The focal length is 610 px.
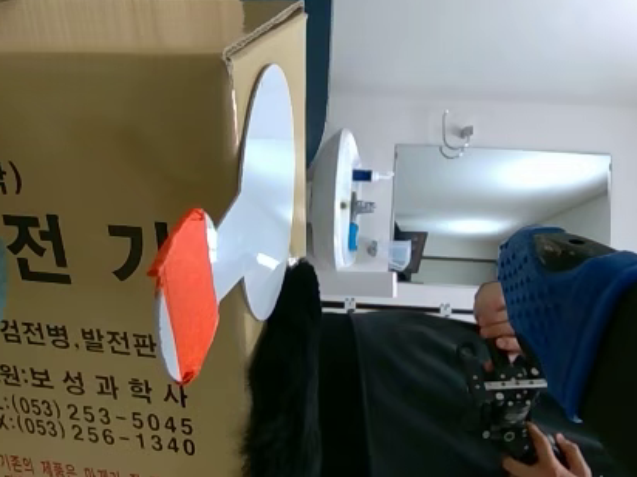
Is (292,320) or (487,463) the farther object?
(487,463)

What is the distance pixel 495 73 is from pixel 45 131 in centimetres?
256.2

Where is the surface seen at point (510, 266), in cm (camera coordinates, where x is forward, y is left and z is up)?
(11.0, -3.5, -0.5)

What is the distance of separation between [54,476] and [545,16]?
85.79 inches

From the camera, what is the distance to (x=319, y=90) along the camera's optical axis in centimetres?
64.9

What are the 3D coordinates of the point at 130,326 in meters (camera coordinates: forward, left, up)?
(0.165, 0.051, -0.024)

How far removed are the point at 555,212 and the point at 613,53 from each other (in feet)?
2.997

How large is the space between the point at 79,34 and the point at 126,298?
0.225 ft

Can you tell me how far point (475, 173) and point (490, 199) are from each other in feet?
0.545

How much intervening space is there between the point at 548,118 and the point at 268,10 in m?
2.753

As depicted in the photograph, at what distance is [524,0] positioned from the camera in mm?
1958

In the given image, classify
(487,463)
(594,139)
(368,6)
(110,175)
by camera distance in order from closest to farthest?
(110,175) < (487,463) < (368,6) < (594,139)

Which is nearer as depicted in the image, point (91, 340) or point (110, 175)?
point (110, 175)

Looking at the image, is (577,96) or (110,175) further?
(577,96)

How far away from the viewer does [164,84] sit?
13.2 cm

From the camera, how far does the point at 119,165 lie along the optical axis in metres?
0.142

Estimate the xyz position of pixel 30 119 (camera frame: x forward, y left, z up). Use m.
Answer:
(0.140, 0.068, 0.028)

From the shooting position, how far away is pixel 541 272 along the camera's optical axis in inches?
3.89

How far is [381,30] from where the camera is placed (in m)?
2.264

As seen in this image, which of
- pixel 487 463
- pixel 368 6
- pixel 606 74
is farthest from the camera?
pixel 606 74

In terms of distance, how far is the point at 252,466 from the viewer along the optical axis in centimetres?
18.1

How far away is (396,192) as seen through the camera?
300.9cm

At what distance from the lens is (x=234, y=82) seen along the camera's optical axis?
0.431 feet
